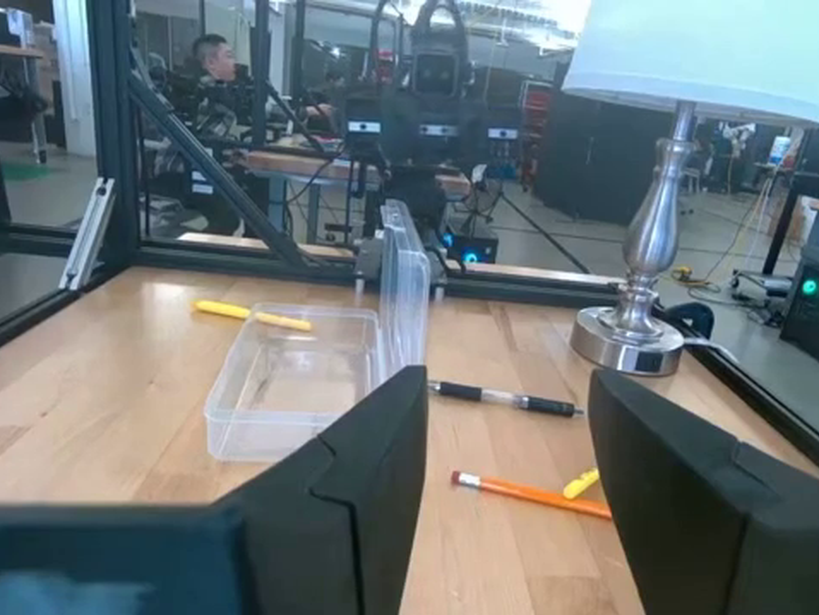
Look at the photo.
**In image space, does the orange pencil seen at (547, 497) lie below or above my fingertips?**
Below

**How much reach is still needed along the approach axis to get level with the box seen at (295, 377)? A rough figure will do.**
355 mm

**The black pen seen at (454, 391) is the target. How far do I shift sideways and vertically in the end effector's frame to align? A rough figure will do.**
17 mm left / 195 mm down

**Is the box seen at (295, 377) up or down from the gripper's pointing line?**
Down

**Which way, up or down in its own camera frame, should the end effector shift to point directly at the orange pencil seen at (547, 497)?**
Down

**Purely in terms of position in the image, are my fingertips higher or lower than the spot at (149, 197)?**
Lower

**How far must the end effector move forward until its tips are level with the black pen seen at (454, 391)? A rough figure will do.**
358 mm

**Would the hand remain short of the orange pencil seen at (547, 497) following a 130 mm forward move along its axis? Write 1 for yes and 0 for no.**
1

